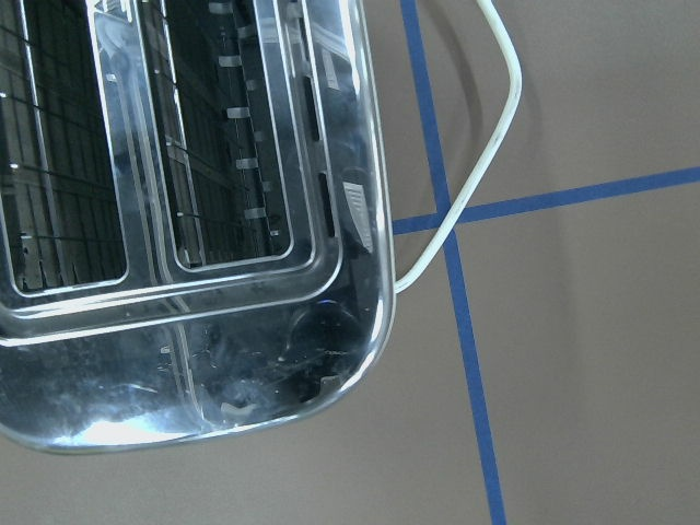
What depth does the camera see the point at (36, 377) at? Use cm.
16.2 centimeters

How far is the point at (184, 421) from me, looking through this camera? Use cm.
16.3 centimeters

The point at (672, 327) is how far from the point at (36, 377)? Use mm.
371 millimeters

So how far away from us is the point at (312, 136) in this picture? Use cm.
16.3 centimeters

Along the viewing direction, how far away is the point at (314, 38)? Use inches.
6.3 inches

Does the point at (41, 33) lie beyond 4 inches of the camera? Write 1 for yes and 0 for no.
1

